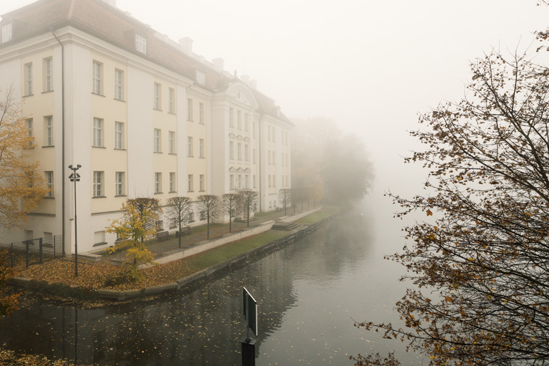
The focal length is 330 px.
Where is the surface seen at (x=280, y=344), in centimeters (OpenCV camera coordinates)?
(14, 451, 926)

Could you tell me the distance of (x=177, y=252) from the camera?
16848 millimetres

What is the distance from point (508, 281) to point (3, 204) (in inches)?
774

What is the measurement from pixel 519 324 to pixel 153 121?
858 inches

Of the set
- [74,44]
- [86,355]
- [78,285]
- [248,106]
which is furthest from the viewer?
[248,106]

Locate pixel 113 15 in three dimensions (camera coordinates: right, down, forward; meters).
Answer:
(-10.50, -10.83, 20.46)

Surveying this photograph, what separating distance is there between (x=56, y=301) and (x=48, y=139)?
9792 mm

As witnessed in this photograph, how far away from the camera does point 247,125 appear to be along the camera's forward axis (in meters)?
34.3

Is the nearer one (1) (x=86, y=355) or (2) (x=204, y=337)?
(1) (x=86, y=355)

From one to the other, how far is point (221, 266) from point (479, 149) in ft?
47.0

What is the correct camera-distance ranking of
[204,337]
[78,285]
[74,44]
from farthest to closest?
1. [74,44]
2. [78,285]
3. [204,337]

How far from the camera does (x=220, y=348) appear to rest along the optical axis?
8.60 metres

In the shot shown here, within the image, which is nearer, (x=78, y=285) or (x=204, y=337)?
(x=204, y=337)

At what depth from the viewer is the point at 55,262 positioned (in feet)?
47.8

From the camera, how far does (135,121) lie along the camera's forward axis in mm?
19899

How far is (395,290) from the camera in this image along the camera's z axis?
48.7ft

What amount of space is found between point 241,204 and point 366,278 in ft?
48.3

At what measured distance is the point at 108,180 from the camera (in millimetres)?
17931

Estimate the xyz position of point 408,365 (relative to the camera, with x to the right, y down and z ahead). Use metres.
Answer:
(3.19, 4.43, 8.34)

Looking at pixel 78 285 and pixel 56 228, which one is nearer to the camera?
pixel 78 285

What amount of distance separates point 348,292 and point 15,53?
21654mm

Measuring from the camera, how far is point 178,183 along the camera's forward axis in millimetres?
24280

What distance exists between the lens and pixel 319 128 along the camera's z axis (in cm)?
6650
